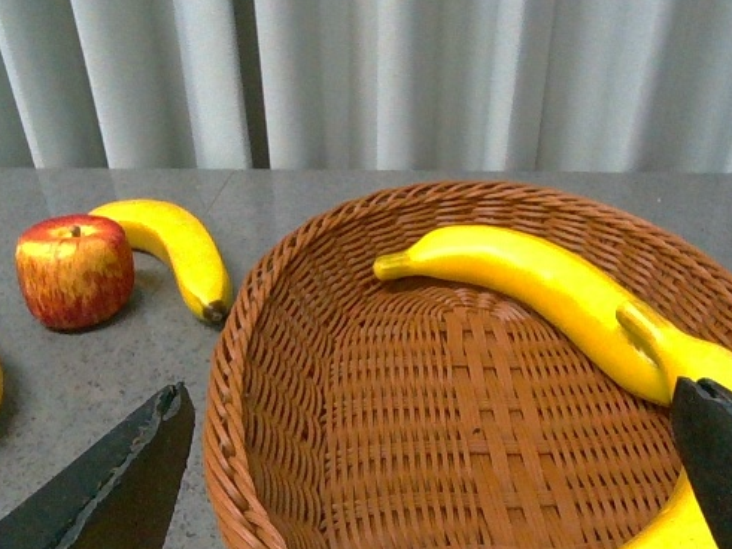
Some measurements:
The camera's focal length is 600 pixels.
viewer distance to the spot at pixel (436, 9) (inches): 22.1
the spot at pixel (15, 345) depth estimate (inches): 14.4
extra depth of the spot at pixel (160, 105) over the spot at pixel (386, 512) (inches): 14.9
